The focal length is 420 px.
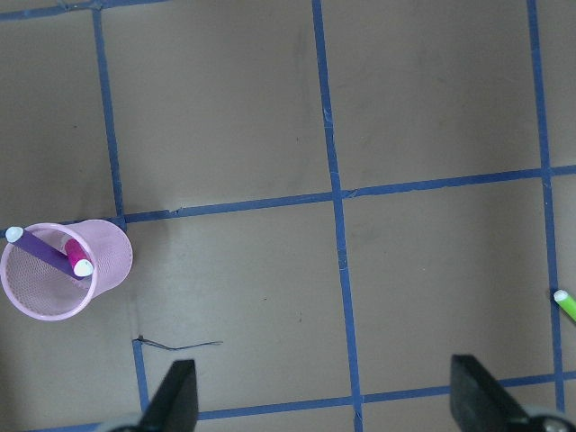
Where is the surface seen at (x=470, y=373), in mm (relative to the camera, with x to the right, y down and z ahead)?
(56, 49, 130)

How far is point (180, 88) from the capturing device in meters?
0.469

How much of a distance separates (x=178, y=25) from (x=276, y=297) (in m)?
0.325

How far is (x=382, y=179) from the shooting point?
0.475m

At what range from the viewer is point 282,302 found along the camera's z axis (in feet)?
1.585

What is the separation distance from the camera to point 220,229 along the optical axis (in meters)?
0.478

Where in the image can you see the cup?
[63,271]

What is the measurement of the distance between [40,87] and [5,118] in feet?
0.175

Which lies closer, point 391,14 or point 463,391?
point 463,391

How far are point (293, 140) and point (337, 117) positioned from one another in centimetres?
5.6

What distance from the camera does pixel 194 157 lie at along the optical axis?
473 mm

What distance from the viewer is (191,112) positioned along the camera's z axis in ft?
1.543

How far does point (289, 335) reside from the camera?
0.486m

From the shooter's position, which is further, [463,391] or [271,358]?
[271,358]

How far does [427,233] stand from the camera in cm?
47.8

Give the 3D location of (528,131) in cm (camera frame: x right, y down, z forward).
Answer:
(27.0, -9.5, 47.1)

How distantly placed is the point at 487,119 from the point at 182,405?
45.9 centimetres
